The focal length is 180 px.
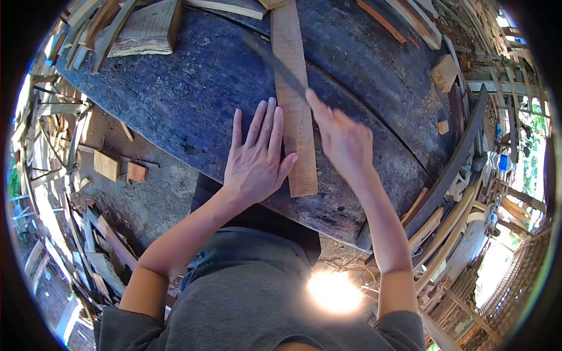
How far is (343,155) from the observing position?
25.7 cm

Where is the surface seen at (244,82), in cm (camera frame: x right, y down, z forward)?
(-6.4, -15.5, 26.5)

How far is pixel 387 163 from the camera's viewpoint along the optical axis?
1.145 ft

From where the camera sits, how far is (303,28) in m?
0.250

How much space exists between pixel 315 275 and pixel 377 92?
1399mm

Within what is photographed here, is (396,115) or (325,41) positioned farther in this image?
(396,115)

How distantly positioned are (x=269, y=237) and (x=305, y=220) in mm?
81

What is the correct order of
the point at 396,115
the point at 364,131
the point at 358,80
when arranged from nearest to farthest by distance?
the point at 364,131
the point at 358,80
the point at 396,115

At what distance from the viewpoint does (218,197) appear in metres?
0.272

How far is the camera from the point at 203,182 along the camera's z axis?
0.439 meters

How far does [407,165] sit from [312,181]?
256mm

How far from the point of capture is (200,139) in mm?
277

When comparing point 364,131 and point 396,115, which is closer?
point 364,131

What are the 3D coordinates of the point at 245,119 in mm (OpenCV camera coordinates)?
(-62, -92, 281)

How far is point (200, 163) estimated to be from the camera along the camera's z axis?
288mm

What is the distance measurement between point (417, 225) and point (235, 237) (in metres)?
0.465

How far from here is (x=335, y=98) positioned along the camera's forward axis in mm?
299

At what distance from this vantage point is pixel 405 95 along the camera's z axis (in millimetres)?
316

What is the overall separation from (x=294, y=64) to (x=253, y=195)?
0.740ft

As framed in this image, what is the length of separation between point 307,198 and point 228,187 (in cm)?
14.9

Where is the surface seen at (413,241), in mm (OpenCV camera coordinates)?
(362, 182, 377)

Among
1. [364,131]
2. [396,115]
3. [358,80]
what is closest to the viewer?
[364,131]
